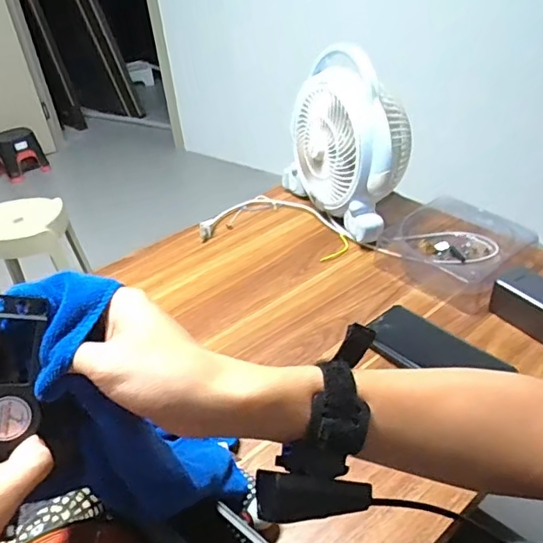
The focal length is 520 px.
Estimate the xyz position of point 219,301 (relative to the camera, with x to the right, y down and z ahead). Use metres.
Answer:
(-0.073, 0.042, 0.732)

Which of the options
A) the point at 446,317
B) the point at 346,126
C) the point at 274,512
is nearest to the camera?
the point at 274,512

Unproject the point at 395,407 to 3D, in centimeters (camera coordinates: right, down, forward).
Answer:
(8.1, 8.9, 33.8)

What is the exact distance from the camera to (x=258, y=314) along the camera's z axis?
2.290ft

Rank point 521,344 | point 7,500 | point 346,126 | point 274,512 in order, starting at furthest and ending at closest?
point 346,126
point 521,344
point 274,512
point 7,500

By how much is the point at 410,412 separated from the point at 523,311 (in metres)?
0.36

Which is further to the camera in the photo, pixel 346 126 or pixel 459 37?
pixel 459 37

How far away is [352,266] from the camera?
76.2cm

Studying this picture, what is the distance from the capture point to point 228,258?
806 millimetres

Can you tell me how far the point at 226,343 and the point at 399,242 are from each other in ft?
0.96

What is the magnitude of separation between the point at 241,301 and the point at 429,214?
0.38m

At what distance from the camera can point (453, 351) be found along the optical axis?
23.66 inches

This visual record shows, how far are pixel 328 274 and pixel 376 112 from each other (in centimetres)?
24.0

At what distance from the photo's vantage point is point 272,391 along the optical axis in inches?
11.71

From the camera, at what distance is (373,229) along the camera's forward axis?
2.597 ft

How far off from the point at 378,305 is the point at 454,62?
0.85 m

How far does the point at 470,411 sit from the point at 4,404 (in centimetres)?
28.1

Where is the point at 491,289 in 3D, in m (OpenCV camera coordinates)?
(0.279, 0.023, 0.656)

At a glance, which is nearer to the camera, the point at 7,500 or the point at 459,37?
the point at 7,500

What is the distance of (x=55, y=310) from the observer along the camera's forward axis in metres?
0.31

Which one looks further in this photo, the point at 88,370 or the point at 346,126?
the point at 346,126

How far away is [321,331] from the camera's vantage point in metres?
0.66

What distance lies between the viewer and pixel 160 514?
372 millimetres
